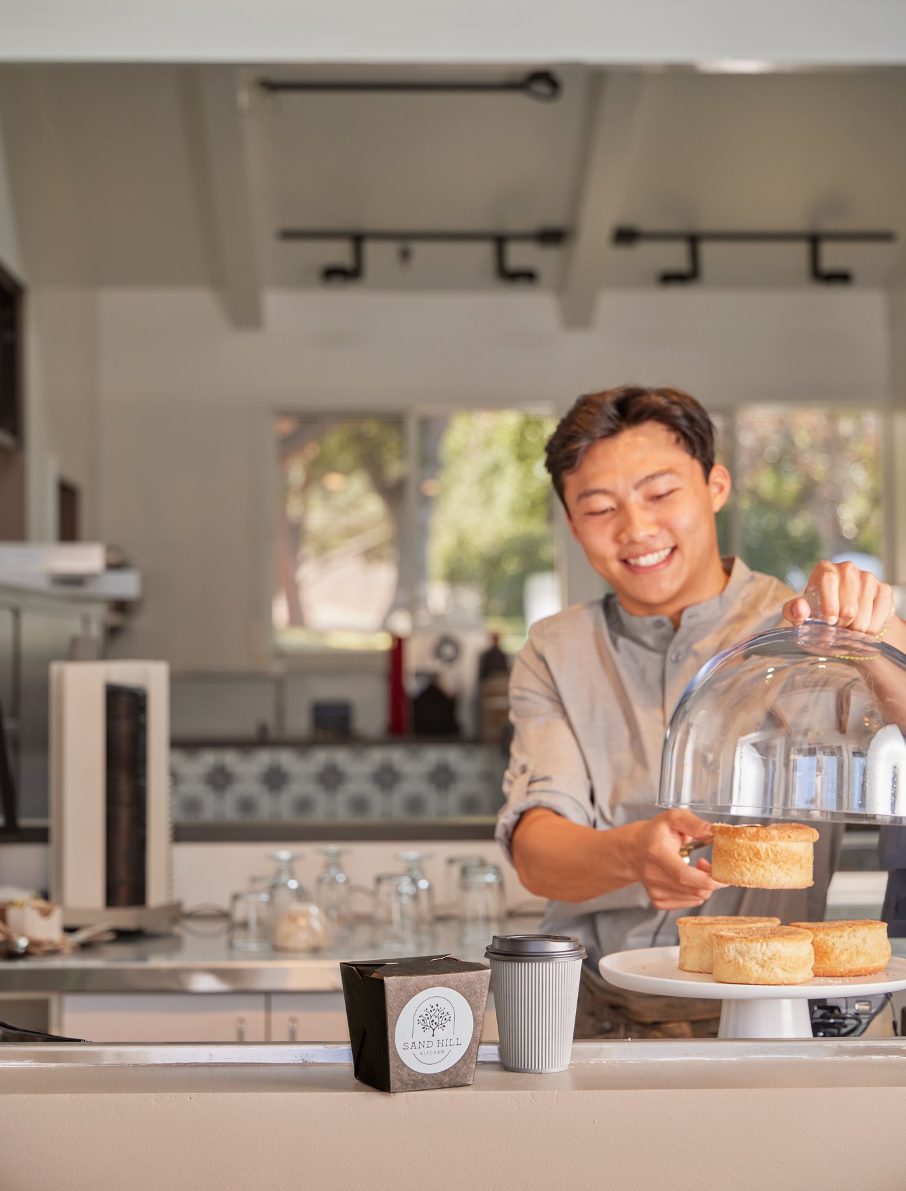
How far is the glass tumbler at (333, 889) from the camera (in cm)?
242.2
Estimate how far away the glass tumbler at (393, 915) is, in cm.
235.2
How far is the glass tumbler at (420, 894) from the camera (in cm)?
237.7
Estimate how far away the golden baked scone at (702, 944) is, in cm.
127.1
